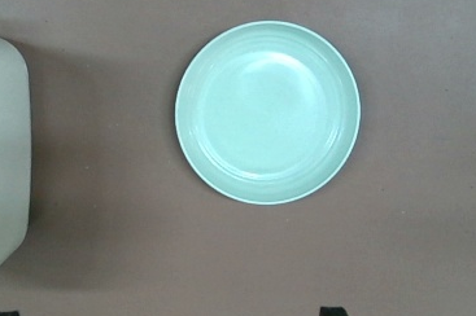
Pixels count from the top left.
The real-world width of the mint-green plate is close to 200 millimetres.
